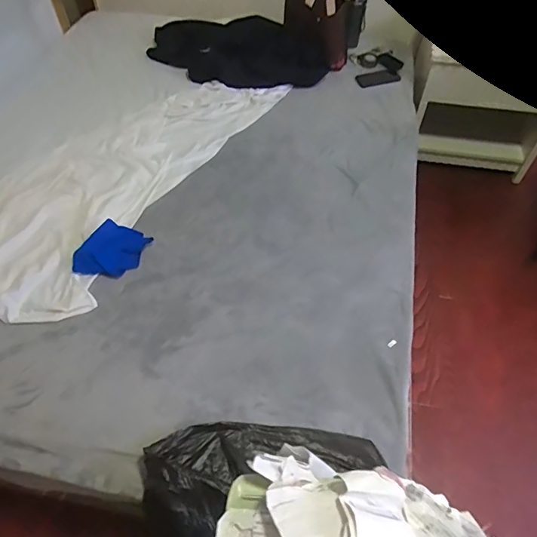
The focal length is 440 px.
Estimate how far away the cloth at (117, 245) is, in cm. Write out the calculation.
Edge pixels: (83, 242), (137, 267)
Real span ~ 16.2 cm
Span in the image = sqrt((137 - 83)**2 + (267 - 242)**2) = 60 px
Distance = focal length * real span / span in the image = 440 * 16.2 / 60 = 118.8 cm
